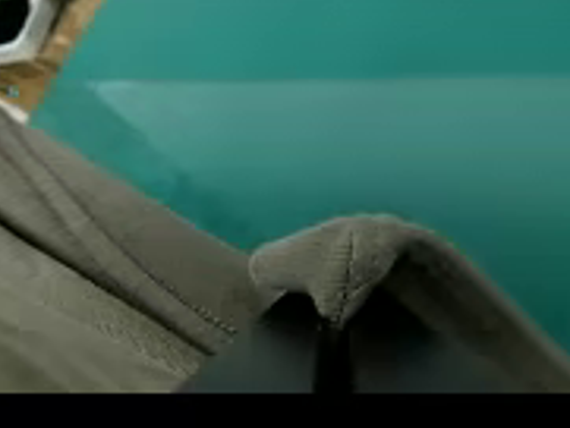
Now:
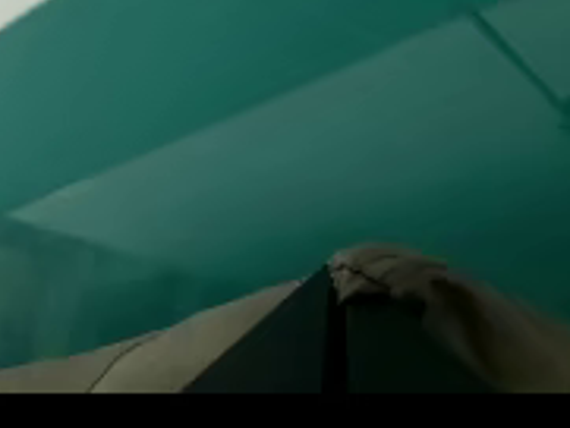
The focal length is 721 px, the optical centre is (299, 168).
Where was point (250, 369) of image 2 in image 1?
on the gripper
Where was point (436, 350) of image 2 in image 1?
on the gripper
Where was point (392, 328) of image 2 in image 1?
on the gripper
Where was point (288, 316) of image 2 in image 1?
on the gripper
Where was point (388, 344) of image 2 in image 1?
on the gripper
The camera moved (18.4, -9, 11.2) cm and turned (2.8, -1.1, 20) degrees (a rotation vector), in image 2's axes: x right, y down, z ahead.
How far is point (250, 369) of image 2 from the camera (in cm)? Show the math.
Match in image 1: it moves with the camera, so can't triangulate
Depth ≈ 11.4 cm
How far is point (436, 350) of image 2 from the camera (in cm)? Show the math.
Match in image 1: it moves with the camera, so can't triangulate
Depth ≈ 11.9 cm
